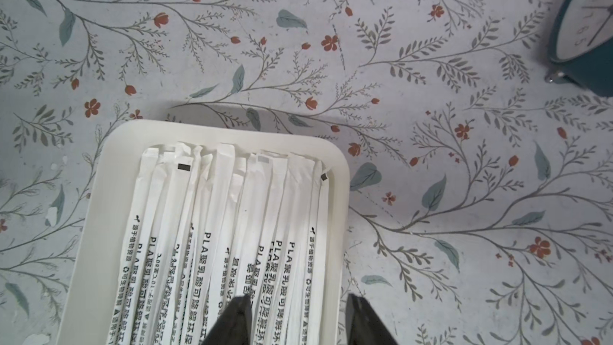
Lining up with the shallow white rectangular storage box at (229,134) — what's the left/right and up/down move for the gripper, in centimetres? Use a full sentence.
Answer:
Along its own axes, the gripper should go toward the shallow white rectangular storage box at (229,134) by 5.9 cm to the left and 1.9 cm up.
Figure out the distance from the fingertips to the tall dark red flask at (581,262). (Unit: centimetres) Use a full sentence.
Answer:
I can't answer that: there isn't a tall dark red flask in the photo.
